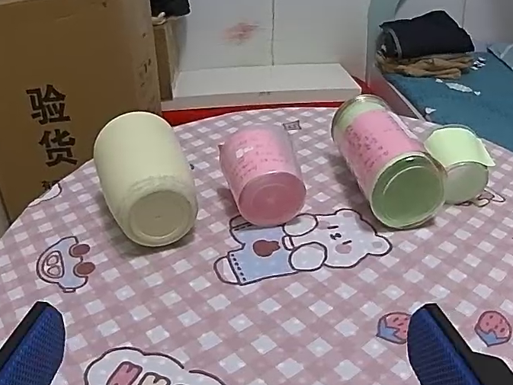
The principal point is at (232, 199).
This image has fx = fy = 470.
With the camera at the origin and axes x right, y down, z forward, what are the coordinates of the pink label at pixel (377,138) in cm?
11.6, -3.4, 37.3
